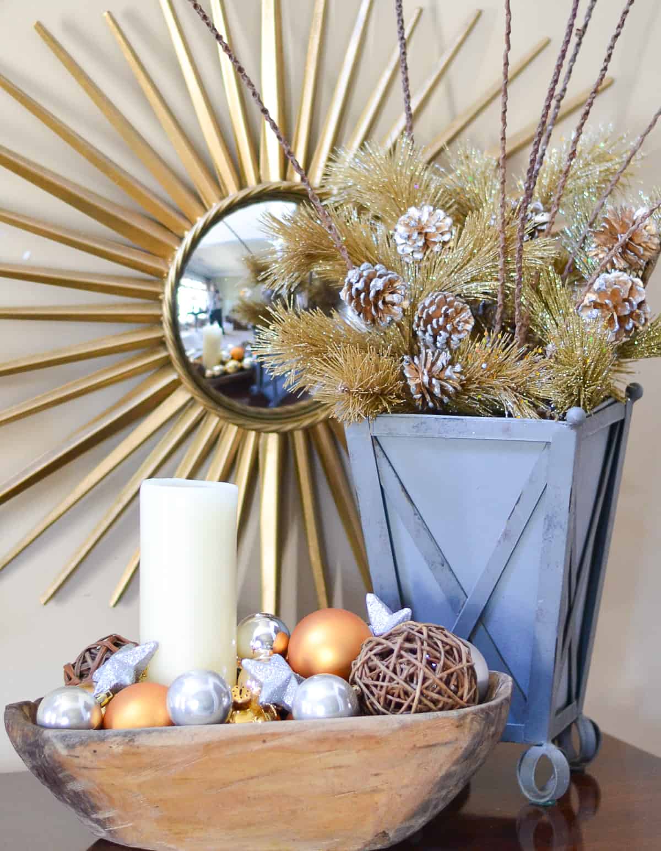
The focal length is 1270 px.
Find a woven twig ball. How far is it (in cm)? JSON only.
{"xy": [415, 671], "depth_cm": 88.5}
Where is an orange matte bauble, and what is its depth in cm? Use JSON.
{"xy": [326, 642], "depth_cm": 96.0}
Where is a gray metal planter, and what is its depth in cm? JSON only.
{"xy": [503, 551], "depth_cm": 100.3}
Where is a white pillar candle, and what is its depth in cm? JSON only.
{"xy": [189, 576], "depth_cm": 94.8}
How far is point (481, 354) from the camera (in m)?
0.99
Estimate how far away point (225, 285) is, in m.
1.17
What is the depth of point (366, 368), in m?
1.00
